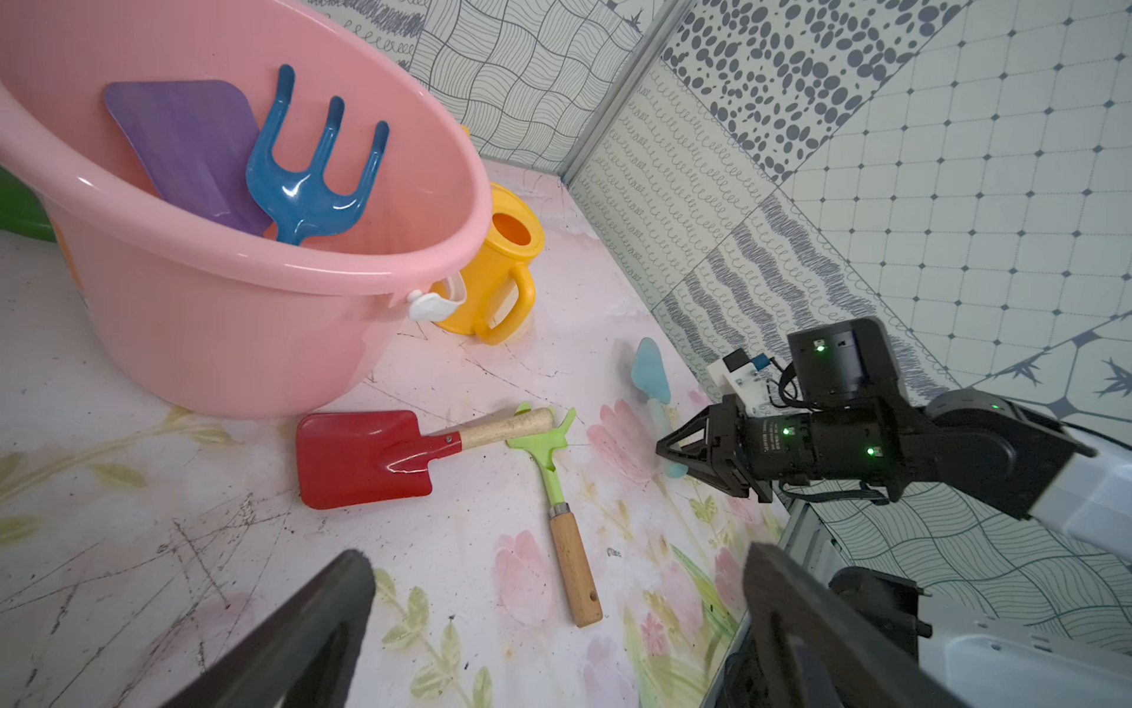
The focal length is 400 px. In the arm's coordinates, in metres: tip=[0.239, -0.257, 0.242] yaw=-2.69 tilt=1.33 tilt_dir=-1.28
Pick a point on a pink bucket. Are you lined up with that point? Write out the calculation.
Pink bucket: pixel (249, 325)
Where the gripper would land if lowered vertically: (352, 700)
Error right in the picture ≈ -0.111 m
Error up in the picture ≈ 0.105 m
Picture right, in the arm's axes = (cos(yaw), sin(yaw)) = (cos(-2.69), sin(-2.69)) = (-0.900, -0.436)
Picture up, in the arm's axes = (-sin(yaw), cos(yaw)) = (0.436, -0.900)
Move = error right × picture right + error up × picture up = -0.111 × (-0.900, -0.436) + 0.105 × (0.436, -0.900) = (0.146, -0.046) m
Goal = tip + move = (0.239, -0.257) + (0.146, -0.046) = (0.385, -0.303) m
Distance to move = √(0.146² + (-0.046)²) = 0.153 m
Lined up (within 0.02 m)? 0.153 ≥ 0.02, so no
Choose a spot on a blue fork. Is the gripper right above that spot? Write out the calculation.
Blue fork: pixel (308, 210)
Where the gripper would land if lowered vertically: (352, 700)
Error right in the picture ≈ -0.134 m
Error up in the picture ≈ 0.224 m
Picture right, in the arm's axes = (cos(yaw), sin(yaw)) = (cos(-2.69), sin(-2.69)) = (-0.900, -0.436)
Picture up, in the arm's axes = (-sin(yaw), cos(yaw)) = (0.436, -0.900)
Move = error right × picture right + error up × picture up = -0.134 × (-0.900, -0.436) + 0.224 × (0.436, -0.900) = (0.218, -0.143) m
Goal = tip + move = (0.239, -0.257) + (0.218, -0.143) = (0.457, -0.400) m
Distance to move = √(0.218² + (-0.143)²) = 0.261 m
Lined up (within 0.02 m)? 0.261 ≥ 0.02, so no
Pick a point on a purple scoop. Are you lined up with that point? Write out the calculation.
Purple scoop: pixel (190, 128)
Where the gripper would land if lowered vertically: (352, 700)
Error right in the picture ≈ -0.203 m
Error up in the picture ≈ 0.225 m
Picture right, in the arm's axes = (cos(yaw), sin(yaw)) = (cos(-2.69), sin(-2.69)) = (-0.900, -0.436)
Picture up, in the arm's axes = (-sin(yaw), cos(yaw)) = (0.436, -0.900)
Move = error right × picture right + error up × picture up = -0.203 × (-0.900, -0.436) + 0.225 × (0.436, -0.900) = (0.281, -0.114) m
Goal = tip + move = (0.239, -0.257) + (0.281, -0.114) = (0.520, -0.371) m
Distance to move = √(0.281² + (-0.114)²) = 0.303 m
Lined up (within 0.02 m)? 0.303 ≥ 0.02, so no
